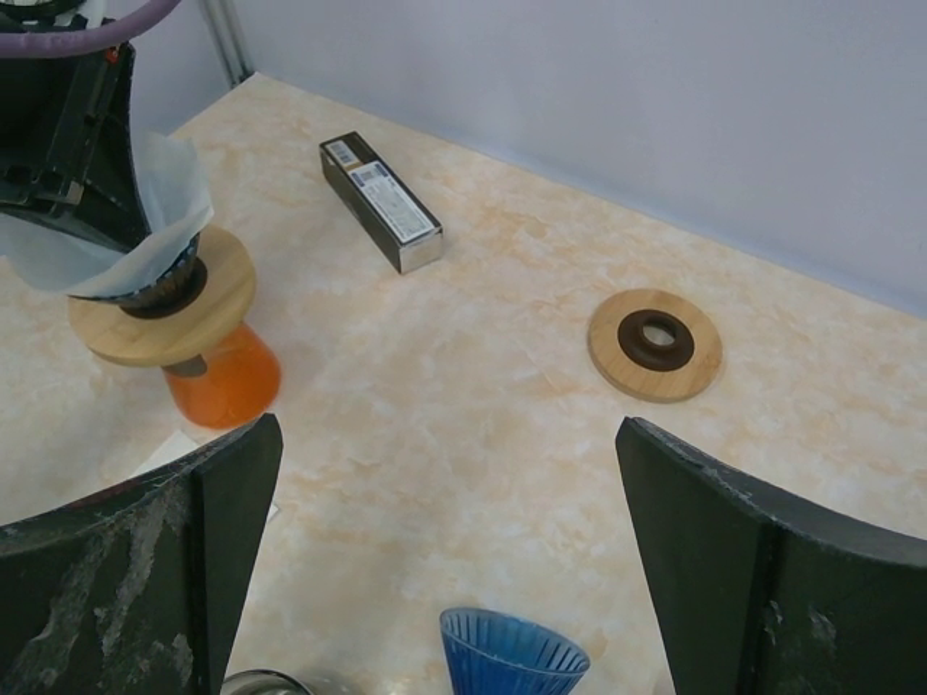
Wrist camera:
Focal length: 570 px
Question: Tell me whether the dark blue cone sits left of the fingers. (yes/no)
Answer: no

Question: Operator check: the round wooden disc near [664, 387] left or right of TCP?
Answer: right

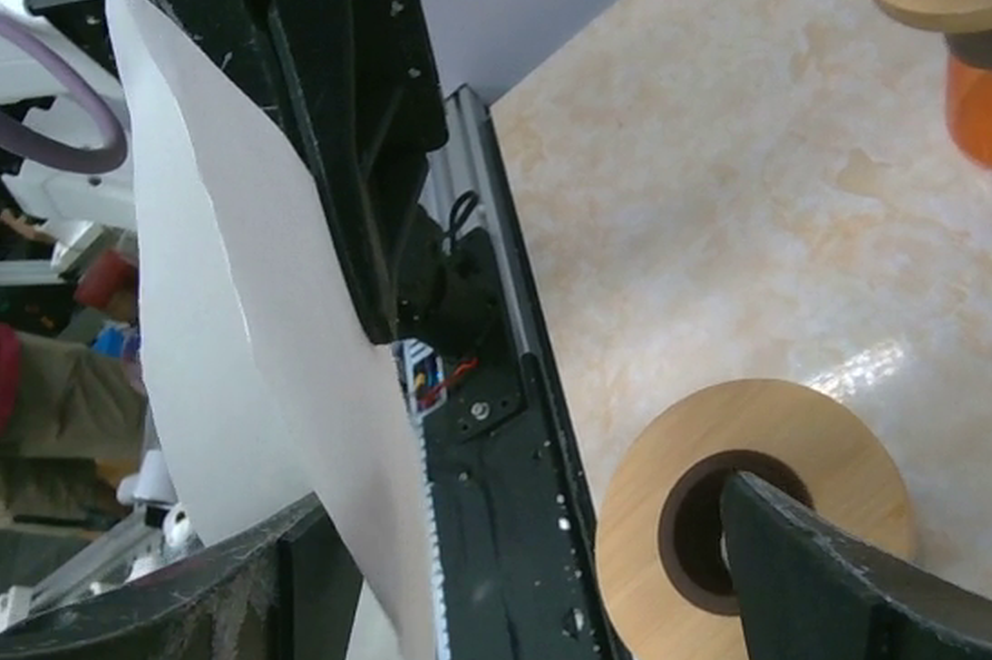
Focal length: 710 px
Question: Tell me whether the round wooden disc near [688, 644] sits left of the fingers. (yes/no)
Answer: no

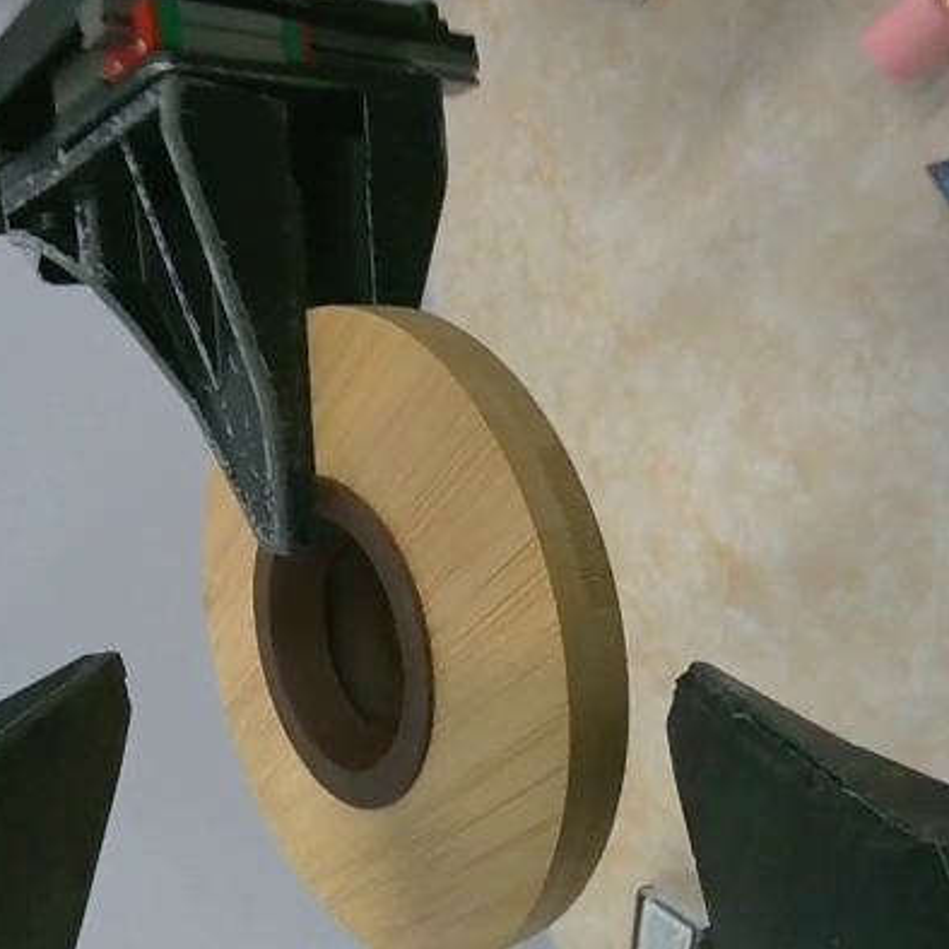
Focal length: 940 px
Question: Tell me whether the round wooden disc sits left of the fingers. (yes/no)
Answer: no

